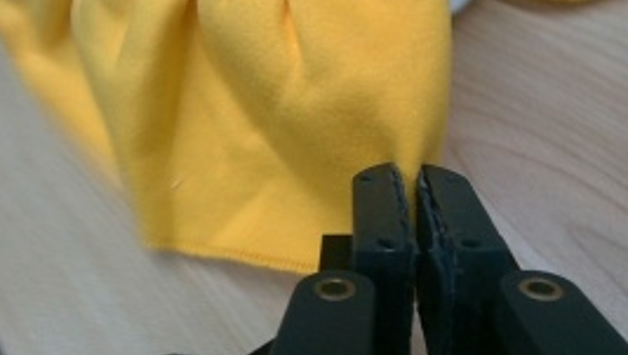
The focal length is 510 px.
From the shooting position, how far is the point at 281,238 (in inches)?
4.99

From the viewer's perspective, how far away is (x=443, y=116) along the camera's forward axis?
11.1 cm

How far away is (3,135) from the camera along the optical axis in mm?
193

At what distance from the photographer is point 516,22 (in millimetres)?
154

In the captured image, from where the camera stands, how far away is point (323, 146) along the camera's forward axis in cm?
11.7

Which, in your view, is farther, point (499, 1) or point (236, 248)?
point (499, 1)

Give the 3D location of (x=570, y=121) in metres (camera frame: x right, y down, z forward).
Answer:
(0.071, -0.016, 0.135)

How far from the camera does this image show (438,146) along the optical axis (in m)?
0.114

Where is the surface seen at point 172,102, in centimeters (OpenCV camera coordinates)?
(-3.9, -2.1, 14.6)

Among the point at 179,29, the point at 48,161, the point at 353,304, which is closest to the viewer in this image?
the point at 353,304

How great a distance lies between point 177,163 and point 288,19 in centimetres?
5.0

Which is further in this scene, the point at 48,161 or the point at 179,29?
the point at 48,161

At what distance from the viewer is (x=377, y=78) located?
0.108 m

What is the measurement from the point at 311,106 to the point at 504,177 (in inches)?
2.28

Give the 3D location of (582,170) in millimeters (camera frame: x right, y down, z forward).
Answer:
(71, -2, 128)

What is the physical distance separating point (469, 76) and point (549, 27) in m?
0.030

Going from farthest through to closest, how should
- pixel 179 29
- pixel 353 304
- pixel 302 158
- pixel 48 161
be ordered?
1. pixel 48 161
2. pixel 179 29
3. pixel 302 158
4. pixel 353 304

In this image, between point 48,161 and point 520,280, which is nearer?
point 520,280

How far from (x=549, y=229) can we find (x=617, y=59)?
0.057 metres

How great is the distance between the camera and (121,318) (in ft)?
0.484

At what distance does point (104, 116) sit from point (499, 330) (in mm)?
124

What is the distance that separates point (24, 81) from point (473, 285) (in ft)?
0.637

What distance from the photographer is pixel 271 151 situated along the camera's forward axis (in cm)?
13.4
